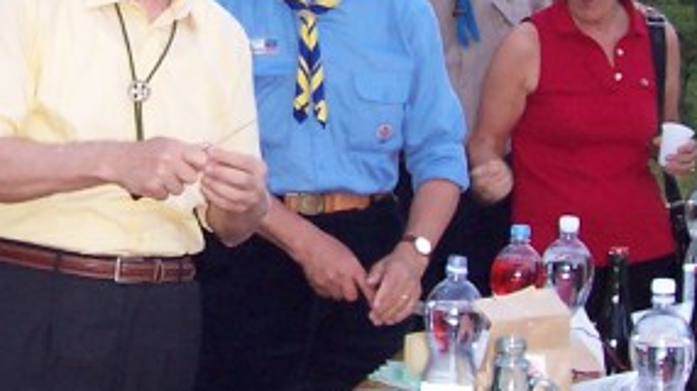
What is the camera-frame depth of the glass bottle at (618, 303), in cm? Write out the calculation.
Edge pixels: (619, 249), (614, 372)
Real size across the view: about 20.3 cm
Apparent size = sqrt((619 - 614)^2 + (372 - 249)^2) = 123 px
Focal length: about 2090 px
Distance = focal length * real size / apparent size = 2090 * 20.3 / 123 = 344.9 cm
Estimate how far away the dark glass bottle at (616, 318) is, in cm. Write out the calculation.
Edge pixels: (619, 249), (614, 372)
Real size across the view: about 20.3 cm
Apparent size = sqrt((619 - 614)^2 + (372 - 249)^2) = 123 px
Distance = focal length * real size / apparent size = 2090 * 20.3 / 123 = 344.9 cm
